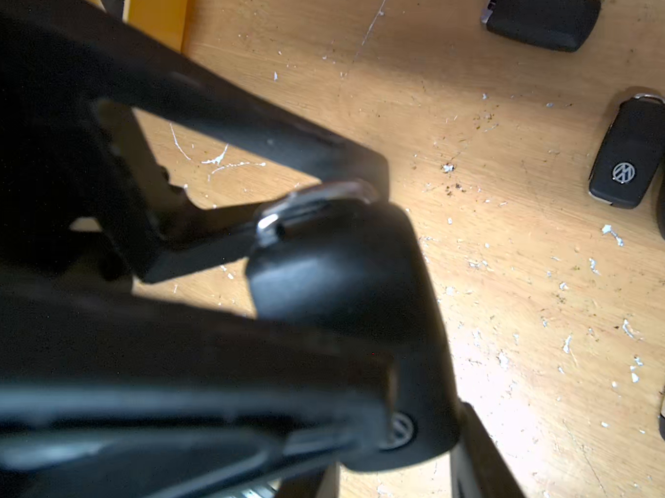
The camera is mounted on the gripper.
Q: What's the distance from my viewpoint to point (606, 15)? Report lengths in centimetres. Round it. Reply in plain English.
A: The camera sees point (606, 15) at a depth of 19 cm.
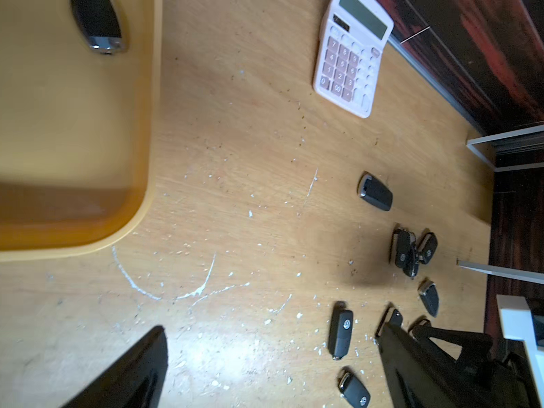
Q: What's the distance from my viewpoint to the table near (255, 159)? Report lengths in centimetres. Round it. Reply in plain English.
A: The camera sees the table near (255, 159) at a depth of 29 cm.
